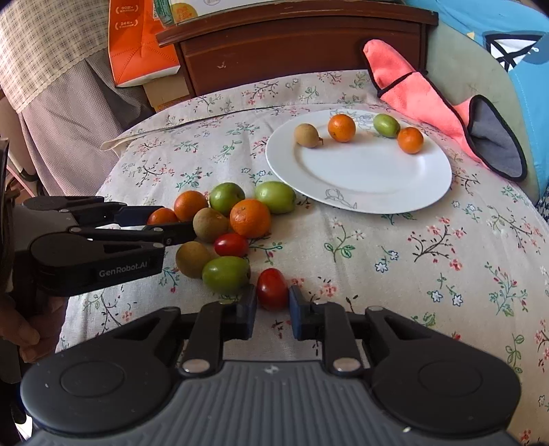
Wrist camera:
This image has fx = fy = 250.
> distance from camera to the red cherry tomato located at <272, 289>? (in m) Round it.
0.14 meters.
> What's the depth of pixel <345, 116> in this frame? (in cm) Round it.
It's about 26 centimeters away.
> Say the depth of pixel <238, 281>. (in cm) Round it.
Pixel <238, 281> sits about 17 centimeters away.
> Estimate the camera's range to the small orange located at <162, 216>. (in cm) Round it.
Looks like 21 centimeters.
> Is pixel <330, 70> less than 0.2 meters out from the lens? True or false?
False.
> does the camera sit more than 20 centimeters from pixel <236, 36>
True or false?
True.
